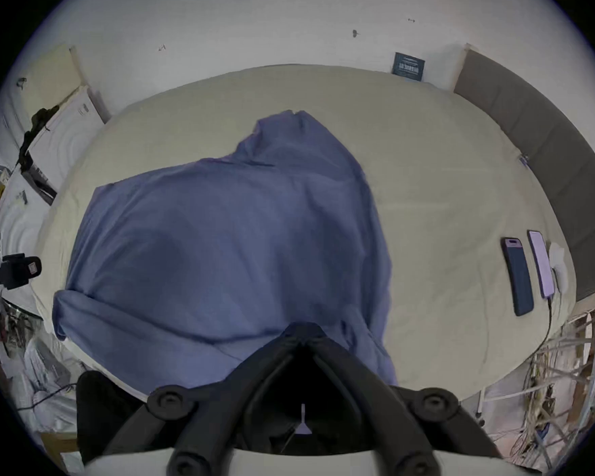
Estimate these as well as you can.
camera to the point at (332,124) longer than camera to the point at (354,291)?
yes
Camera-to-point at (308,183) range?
about 10.3 inches
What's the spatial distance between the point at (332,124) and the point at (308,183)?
about 7.6 inches
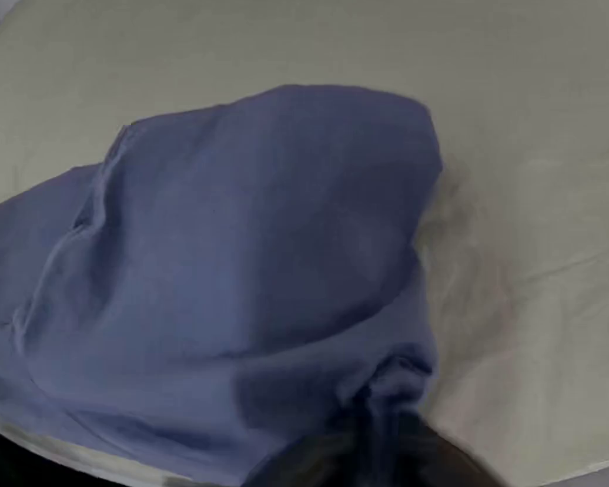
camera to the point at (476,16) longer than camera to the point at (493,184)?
yes
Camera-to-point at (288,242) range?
about 4.6 inches
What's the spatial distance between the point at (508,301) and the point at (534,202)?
about 2.0 inches
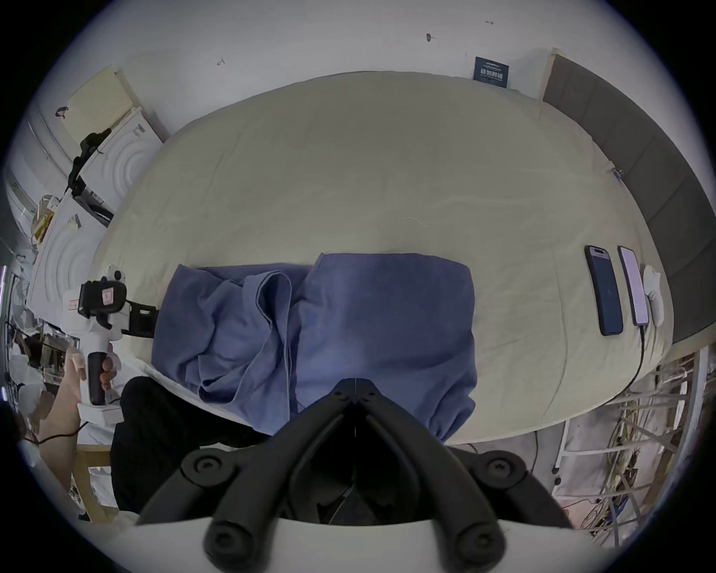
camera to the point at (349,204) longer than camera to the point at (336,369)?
yes
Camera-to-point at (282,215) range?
about 11.1 inches
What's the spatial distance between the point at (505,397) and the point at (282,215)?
about 14.4 inches
